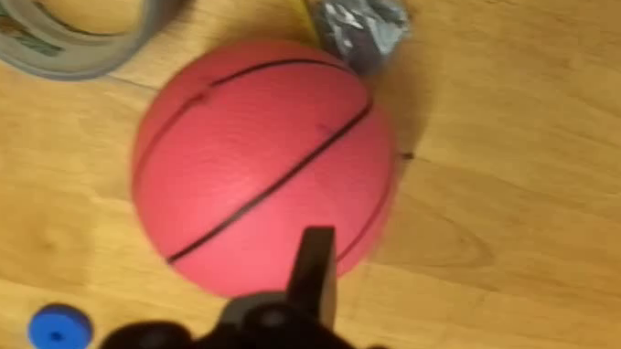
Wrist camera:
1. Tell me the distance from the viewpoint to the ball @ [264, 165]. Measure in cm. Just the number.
26.3
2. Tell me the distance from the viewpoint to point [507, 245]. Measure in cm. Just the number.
38.7
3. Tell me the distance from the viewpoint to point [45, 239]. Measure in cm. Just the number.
42.2
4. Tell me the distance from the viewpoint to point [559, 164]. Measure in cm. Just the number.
35.9
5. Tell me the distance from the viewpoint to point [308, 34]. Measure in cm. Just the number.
33.9
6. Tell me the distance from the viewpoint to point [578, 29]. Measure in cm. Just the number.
32.3
